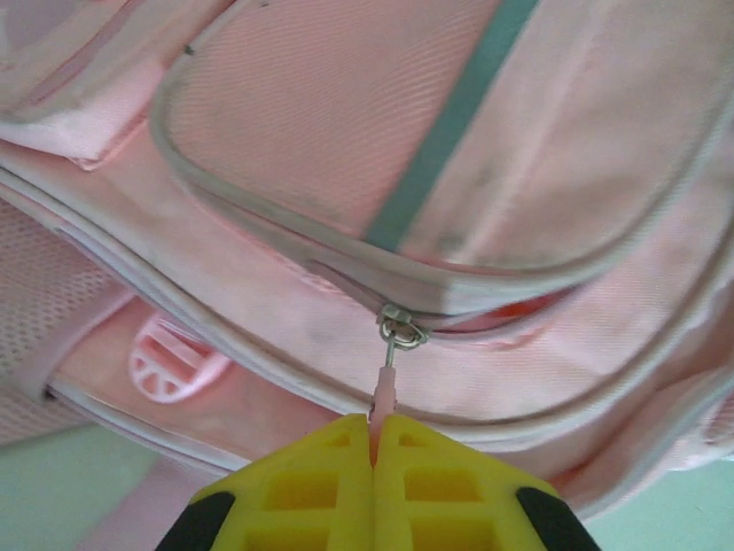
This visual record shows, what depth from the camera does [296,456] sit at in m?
0.07

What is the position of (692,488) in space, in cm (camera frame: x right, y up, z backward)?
(16.3, -10.7, -22.5)

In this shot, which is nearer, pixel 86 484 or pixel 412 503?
pixel 412 503

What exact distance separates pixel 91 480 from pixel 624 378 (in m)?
0.20

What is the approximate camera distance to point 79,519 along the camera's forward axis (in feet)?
0.57

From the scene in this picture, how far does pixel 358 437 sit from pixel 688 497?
9.05 inches

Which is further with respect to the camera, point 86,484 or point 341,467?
point 86,484

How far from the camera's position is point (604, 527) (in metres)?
0.21

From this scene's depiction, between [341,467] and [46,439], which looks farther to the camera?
[46,439]

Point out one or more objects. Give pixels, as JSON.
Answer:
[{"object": "metal slider", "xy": [400, 331]}]

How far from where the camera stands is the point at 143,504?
0.18m

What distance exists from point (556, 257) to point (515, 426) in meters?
0.06

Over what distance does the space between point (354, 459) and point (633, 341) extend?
126 mm

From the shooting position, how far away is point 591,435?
0.17 metres

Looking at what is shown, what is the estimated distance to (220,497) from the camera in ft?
0.20

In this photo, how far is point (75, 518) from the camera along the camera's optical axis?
0.17 metres

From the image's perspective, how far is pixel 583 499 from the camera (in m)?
0.16

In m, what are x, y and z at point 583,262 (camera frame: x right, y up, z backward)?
(0.057, 0.003, -0.120)
